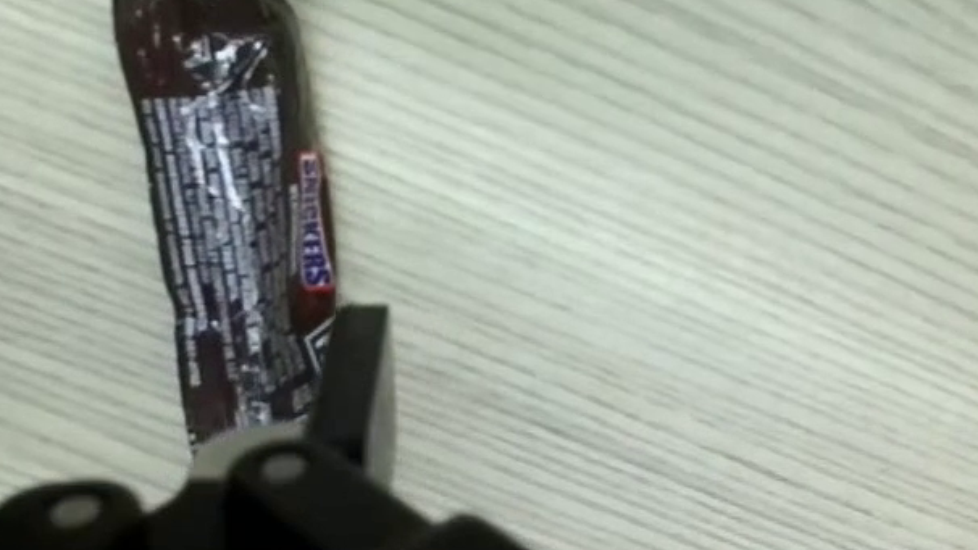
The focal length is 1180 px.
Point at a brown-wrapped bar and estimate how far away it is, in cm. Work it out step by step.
Location: (208, 42)
Edge pixels: (155, 220), (326, 189)
Size in the image = √((326 - 155)² + (220 - 189)²) = 174 px
Physical size ≈ 3.4 cm
Distance = focal length × physical size / size in the image = 1180 × 3.4 / 174 = 23.1 cm
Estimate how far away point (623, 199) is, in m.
0.254
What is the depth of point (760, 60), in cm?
24.5
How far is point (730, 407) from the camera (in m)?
0.275
